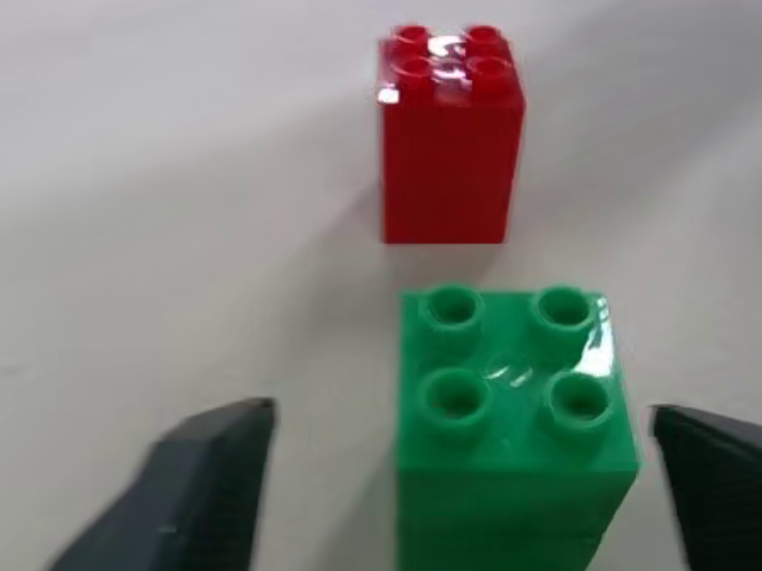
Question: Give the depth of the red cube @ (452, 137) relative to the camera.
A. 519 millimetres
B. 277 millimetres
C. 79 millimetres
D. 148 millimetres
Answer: D

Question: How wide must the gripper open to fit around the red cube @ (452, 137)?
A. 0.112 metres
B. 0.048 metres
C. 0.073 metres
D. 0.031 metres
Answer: D

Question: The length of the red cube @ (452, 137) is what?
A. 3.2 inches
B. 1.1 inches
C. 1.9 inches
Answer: C

